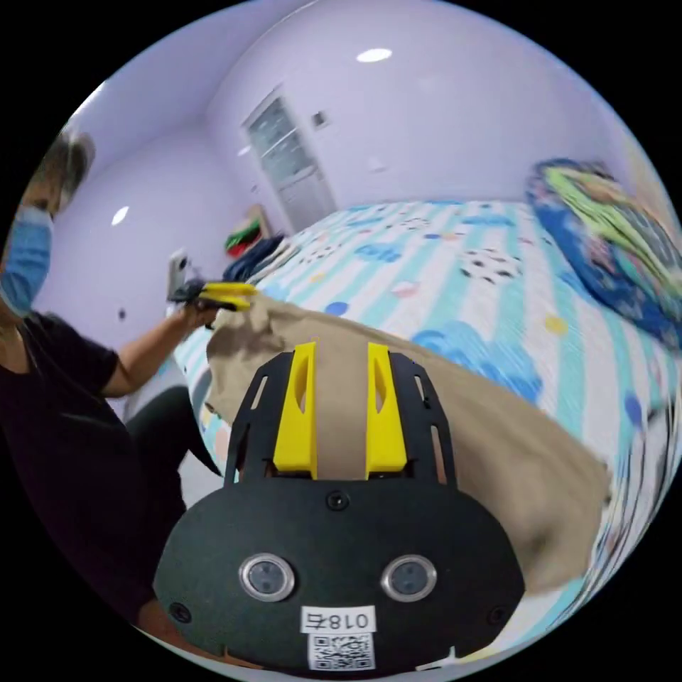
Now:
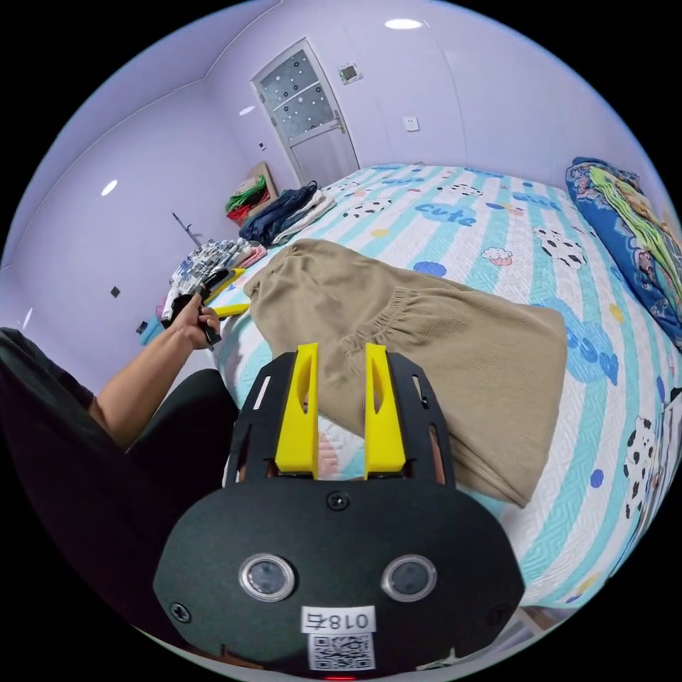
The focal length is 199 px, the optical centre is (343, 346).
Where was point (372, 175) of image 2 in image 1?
[343, 217]
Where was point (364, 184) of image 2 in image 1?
[332, 227]
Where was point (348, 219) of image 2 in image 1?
[302, 266]
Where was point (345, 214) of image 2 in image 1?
[302, 261]
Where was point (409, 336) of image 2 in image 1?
hidden
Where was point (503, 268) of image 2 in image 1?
[405, 300]
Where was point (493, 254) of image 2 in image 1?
[401, 288]
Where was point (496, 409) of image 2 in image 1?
[332, 428]
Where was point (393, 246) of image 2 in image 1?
[321, 290]
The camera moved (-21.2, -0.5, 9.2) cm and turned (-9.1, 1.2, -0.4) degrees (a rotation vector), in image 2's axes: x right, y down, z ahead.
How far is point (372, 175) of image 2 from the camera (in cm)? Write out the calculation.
Same point in image 1: (343, 217)
Lens distortion: too large to triangulate
Depth by eye ≈ 104.0 cm
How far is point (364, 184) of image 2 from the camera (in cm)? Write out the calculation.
Same point in image 1: (332, 227)
Lens distortion: too large to triangulate
Depth by eye ≈ 92.2 cm
